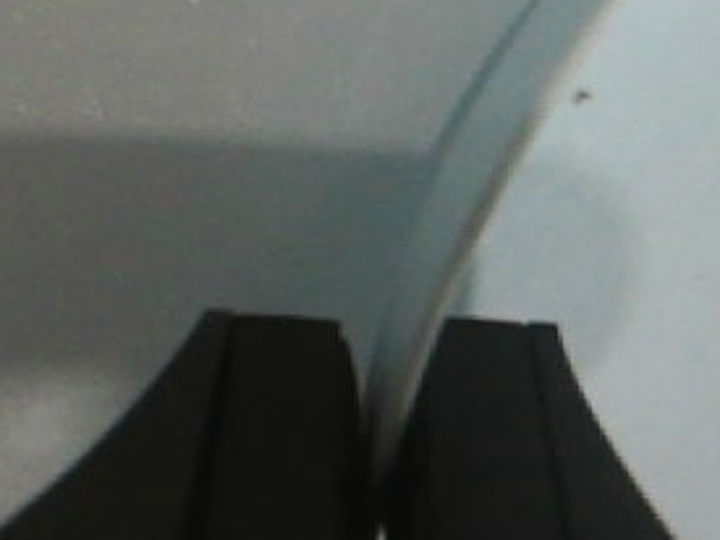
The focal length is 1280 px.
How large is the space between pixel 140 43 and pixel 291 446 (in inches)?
1.68

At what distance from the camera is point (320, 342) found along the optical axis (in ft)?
0.368

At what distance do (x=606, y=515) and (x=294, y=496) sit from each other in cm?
2.1

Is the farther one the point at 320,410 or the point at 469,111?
the point at 469,111

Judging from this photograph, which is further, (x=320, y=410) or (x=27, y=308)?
(x=27, y=308)

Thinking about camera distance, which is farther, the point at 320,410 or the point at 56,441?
the point at 56,441

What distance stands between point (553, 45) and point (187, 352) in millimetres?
49

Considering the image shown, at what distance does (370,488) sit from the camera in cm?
10.8

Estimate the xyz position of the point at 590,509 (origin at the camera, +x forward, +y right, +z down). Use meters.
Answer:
(0.091, 0.016, 0.016)

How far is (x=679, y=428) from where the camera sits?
15.4 centimetres

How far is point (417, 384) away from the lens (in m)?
0.110

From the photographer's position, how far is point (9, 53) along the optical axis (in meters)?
0.114

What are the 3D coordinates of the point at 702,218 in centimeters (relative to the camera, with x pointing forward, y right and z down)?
(14.3, 3.8, -0.6)

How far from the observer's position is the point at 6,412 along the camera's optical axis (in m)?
0.129

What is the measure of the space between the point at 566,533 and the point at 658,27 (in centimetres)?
6.2

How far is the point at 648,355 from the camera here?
14.8cm

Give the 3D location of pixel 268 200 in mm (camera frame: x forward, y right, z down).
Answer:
(129, -9, -7)

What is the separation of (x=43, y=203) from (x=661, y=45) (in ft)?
0.210

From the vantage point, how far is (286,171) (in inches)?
5.06

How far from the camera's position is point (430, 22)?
127 mm
